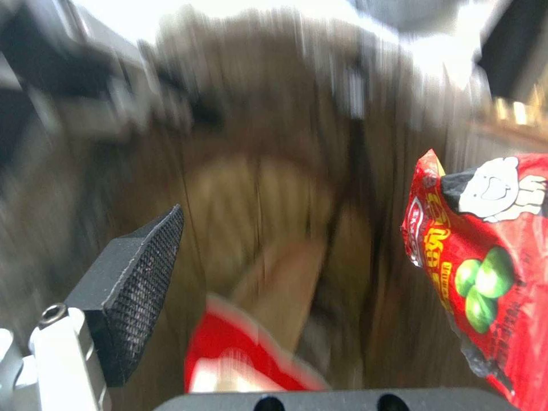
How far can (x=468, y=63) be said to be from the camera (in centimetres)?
63.2

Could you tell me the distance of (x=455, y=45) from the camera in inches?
24.34

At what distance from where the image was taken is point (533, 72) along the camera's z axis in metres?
0.680

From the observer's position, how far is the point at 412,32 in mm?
615

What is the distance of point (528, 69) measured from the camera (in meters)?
0.683
